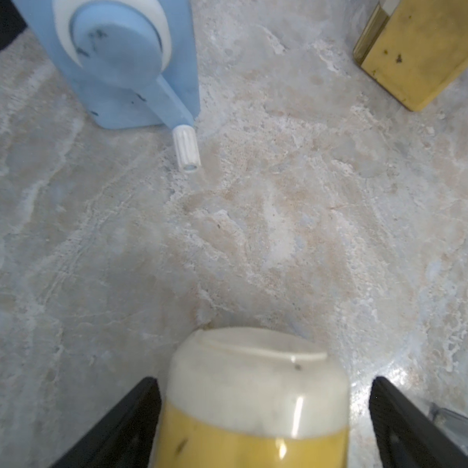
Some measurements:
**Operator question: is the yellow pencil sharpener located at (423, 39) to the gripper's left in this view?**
no

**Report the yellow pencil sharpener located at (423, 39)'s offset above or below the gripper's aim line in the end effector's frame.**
The gripper's vertical error to the yellow pencil sharpener located at (423, 39), expressed in its own frame, is 11.5 cm up.

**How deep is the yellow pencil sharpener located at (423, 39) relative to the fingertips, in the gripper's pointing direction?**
Ignoring sideways offset, the yellow pencil sharpener located at (423, 39) is ahead of the fingertips along the tool axis by 11.6 cm.

